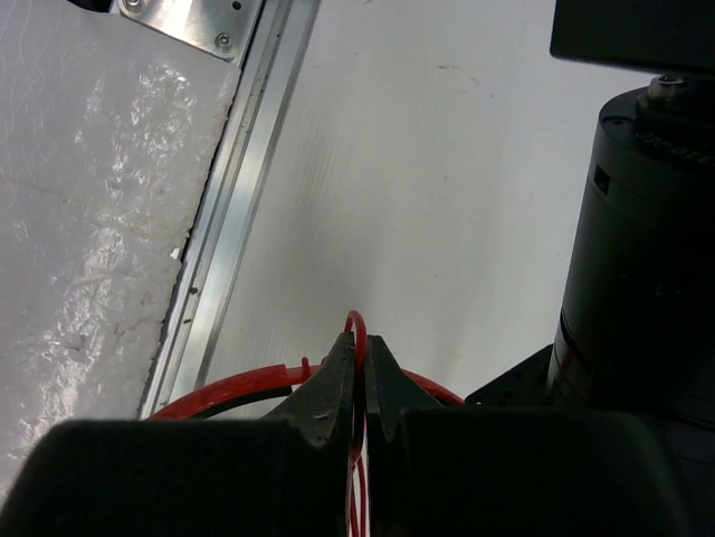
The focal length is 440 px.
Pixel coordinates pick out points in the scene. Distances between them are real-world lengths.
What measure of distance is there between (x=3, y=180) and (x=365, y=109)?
0.253 metres

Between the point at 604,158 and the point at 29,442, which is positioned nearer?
the point at 604,158

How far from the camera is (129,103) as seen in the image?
0.960 ft

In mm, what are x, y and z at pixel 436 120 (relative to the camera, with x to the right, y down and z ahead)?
(63, -130, 378)

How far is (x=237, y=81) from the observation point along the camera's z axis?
0.315 meters

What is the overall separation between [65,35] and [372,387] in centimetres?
32.0

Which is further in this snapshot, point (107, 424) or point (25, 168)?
point (25, 168)

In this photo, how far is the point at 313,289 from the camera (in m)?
0.348

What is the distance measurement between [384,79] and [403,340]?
0.218 metres

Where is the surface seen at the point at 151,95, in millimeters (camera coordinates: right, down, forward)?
(-144, -120, 297)

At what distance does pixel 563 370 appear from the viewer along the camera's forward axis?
0.357 feet

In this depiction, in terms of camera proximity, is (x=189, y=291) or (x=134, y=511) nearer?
(x=134, y=511)

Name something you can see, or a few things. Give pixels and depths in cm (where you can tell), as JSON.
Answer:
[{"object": "red cable", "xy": [354, 324]}, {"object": "metal rail", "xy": [230, 213], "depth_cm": 32.4}, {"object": "headband", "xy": [223, 392]}]

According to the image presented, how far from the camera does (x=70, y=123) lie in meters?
0.282

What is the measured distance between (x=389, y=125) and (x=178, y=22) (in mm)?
170

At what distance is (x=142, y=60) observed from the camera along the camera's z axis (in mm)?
294

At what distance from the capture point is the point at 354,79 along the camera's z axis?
352 millimetres

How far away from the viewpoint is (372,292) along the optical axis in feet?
1.197
